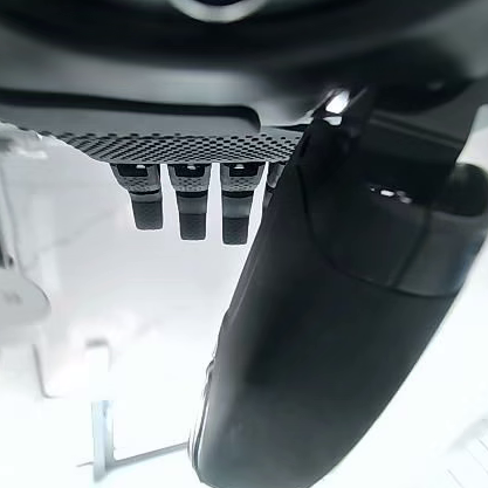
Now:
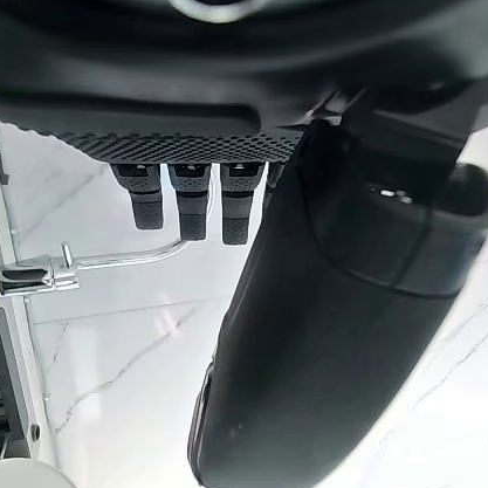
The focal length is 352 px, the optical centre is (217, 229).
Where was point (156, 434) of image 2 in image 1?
[102, 276]
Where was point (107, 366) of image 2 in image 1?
[64, 219]
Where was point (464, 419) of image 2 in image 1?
hidden
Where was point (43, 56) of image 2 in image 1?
on the gripper
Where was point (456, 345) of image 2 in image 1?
hidden
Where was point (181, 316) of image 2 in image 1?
hidden
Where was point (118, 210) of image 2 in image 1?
hidden
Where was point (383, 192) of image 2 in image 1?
on the gripper
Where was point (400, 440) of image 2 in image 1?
hidden
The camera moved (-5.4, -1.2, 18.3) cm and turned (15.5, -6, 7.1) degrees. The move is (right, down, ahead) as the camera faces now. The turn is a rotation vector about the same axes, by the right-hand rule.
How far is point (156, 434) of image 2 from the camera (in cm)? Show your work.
Same point in image 1: (102, 276)
Lens distortion: small
Corrected for the turn = (102, 276) rotated by (-15.5, 6, -7.1) degrees = (147, 389)
Parallax in y = 389 - 434 = -45 px
Pixels from centre = 389 - 229 = 160 px
Depth = (focal length × move down - pixels from centre × move ahead) / parallax = (352 × (-1.2) - 160 × 18.3) / (-45) = (-422.4 - 2928) / (-45) = -3350.4 / (-45) = 74.5 cm
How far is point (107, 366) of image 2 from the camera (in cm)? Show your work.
Same point in image 1: (64, 219)
Lens distortion: small
Corrected for the turn = (64, 219) rotated by (-15.5, 6, -7.1) degrees = (107, 331)
Parallax in y = 331 - 366 = -35 px
Pixels from centre = 331 - 229 = 102 px
Depth = (focal length × move down - pixels from centre × move ahead) / parallax = (352 × (-1.2) - 102 × 18.3) / (-35) = (-422.4 - 1866.6) / (-35) = -2289 / (-35) = 65.4 cm
